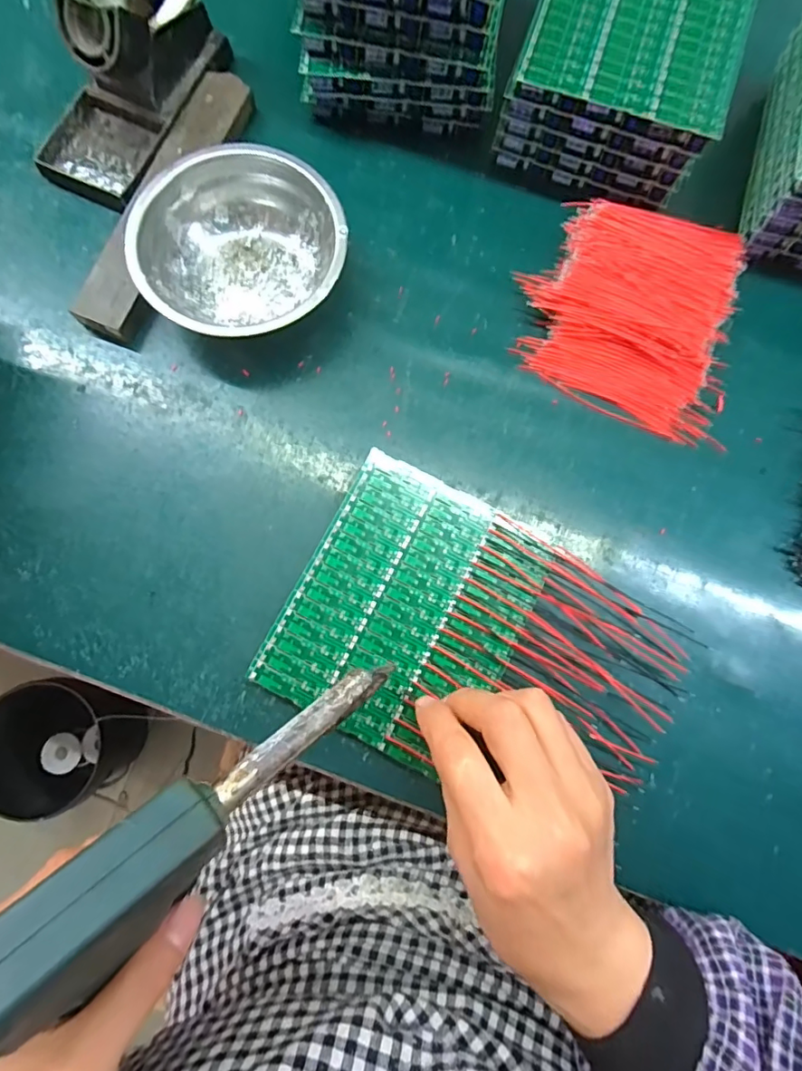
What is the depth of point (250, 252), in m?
0.31
